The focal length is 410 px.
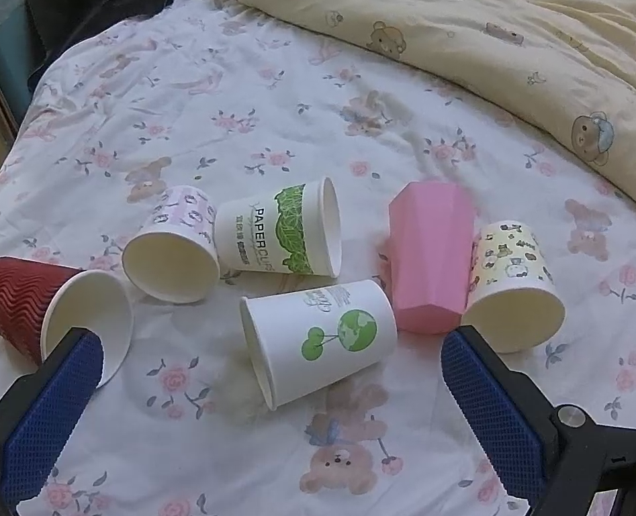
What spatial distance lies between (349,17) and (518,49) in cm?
23.8

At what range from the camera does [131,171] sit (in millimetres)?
400

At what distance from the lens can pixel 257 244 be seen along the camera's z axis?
0.937ft

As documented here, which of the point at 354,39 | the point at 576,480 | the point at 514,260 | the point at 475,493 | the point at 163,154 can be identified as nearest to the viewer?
the point at 576,480

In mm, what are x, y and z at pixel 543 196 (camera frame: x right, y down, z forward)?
(210, -51, 340)

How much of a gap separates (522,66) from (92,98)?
1.817 feet

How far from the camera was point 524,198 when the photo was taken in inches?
13.42

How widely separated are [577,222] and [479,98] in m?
0.201

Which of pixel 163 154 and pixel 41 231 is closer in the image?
pixel 41 231

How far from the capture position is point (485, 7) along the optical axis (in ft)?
1.504

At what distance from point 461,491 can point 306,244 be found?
19.1 cm

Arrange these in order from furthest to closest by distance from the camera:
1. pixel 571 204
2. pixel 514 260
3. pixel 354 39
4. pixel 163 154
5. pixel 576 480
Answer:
1. pixel 354 39
2. pixel 163 154
3. pixel 571 204
4. pixel 514 260
5. pixel 576 480

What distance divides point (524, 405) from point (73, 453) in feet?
0.894

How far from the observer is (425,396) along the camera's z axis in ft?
0.838

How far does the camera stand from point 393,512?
8.09 inches

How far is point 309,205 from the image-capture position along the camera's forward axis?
0.274 m

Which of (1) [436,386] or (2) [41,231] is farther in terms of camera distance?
(2) [41,231]

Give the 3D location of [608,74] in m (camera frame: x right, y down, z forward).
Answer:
(0.384, -0.218, 0.396)

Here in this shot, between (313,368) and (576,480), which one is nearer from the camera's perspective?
(576,480)

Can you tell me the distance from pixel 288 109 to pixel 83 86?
1.064ft

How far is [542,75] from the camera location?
36.1 cm

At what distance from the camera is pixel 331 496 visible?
0.708ft

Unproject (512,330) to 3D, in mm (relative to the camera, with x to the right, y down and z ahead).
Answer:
(130, 50, 252)
